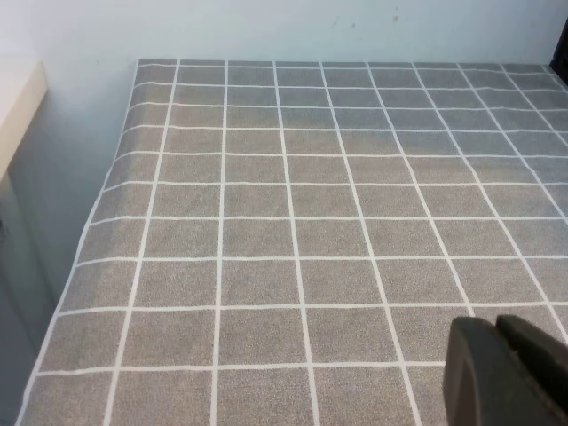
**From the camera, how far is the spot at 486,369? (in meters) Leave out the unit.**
0.088

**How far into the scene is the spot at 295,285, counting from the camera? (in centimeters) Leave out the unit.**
32.9

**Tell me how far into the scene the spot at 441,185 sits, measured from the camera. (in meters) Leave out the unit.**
0.422

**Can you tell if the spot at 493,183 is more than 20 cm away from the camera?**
Yes.

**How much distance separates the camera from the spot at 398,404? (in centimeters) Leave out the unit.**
27.3

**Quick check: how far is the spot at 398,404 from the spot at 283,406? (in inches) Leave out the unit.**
2.3

